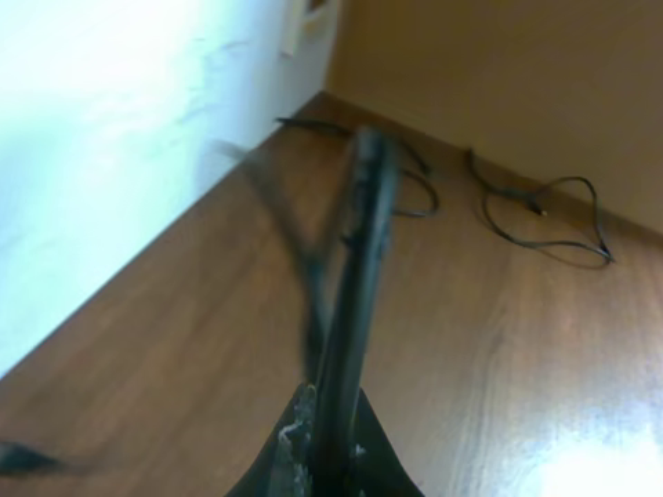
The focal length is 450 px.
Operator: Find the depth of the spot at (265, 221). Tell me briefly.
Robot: That's 0.595m.
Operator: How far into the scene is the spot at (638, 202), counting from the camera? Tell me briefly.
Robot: I'd estimate 0.798m.
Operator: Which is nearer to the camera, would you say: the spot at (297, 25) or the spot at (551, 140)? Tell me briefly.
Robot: It's the spot at (297, 25).
